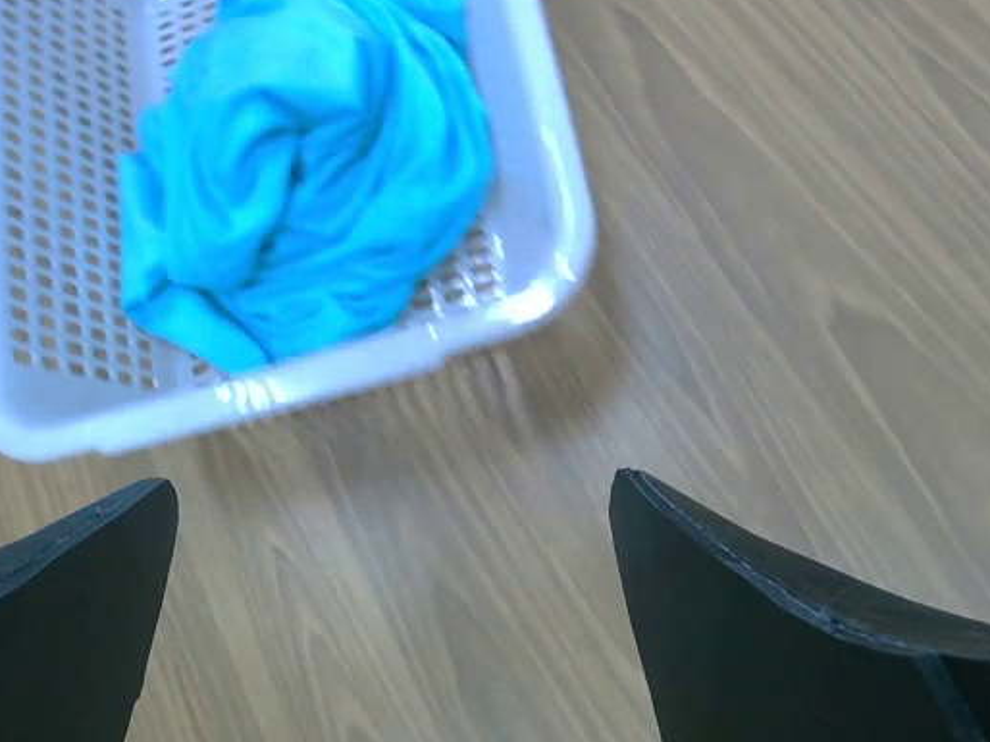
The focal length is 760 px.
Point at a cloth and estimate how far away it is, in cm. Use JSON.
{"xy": [312, 166], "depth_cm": 34.2}
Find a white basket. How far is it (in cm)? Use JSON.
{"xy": [78, 12], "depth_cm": 43.0}
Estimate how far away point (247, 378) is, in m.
0.280
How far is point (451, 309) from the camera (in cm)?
37.4
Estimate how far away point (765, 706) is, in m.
0.085
